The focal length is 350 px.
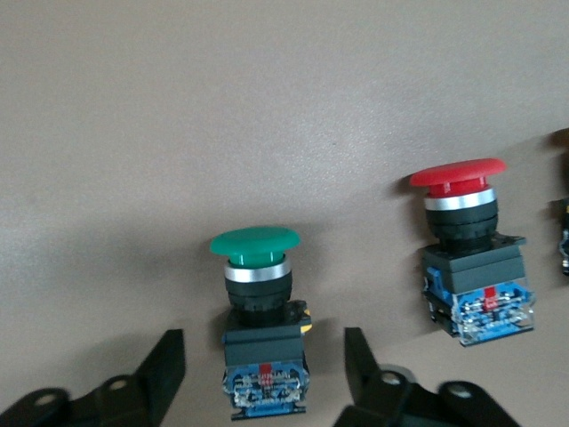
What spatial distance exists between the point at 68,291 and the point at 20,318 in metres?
0.03

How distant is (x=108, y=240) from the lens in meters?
0.16

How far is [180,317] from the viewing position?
167mm

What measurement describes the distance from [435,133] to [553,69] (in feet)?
0.23

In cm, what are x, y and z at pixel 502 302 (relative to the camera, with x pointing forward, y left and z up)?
(14.5, -9.2, -3.7)

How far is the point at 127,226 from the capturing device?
163mm

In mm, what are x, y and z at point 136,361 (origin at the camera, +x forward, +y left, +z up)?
(167, 73, -72)

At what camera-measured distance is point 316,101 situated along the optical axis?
0.543 feet

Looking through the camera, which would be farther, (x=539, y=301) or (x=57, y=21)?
(x=539, y=301)

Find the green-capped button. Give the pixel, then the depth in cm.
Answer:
(259, 294), 14.3 cm

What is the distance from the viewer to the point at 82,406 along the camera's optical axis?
0.346 feet

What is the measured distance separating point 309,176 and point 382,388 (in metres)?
0.10

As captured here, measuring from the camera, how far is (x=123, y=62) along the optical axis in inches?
6.28

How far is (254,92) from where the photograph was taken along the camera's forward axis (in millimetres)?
164

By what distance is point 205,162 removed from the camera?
6.46 inches

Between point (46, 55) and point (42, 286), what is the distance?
10.8 cm
